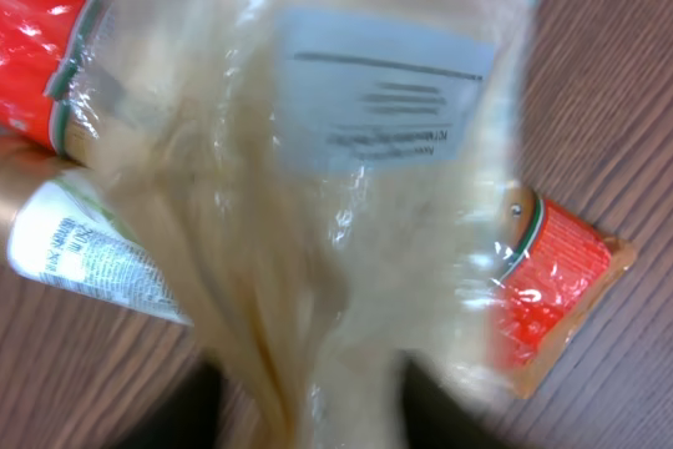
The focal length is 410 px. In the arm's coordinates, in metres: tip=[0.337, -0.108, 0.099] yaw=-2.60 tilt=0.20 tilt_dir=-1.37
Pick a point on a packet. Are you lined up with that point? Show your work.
Packet: at (567, 261)
Spot straight below the gripper: (296, 241)
Offset right in the image ≈ 0.121 m
Offset up in the image ≈ -0.002 m
Image right, in the arm's axes = (cos(yaw), sin(yaw)) = (cos(-2.60), sin(-2.60)) = (-0.857, -0.516)
Image up, in the arm's axes = (-sin(yaw), cos(yaw)) = (0.516, -0.857)
Move = offset right × image right + offset up × image up = 0.121 × (-0.857, -0.516) + (-0.002) × (0.516, -0.857) = (-0.105, -0.061) m
Target = tip + move = (0.337, -0.108) + (-0.105, -0.061) = (0.232, -0.169) m
Length of the move = √((-0.105)² + (-0.061)²) = 0.121 m
Lined up (within 0.02 m)? 0.121 ≥ 0.02, so no
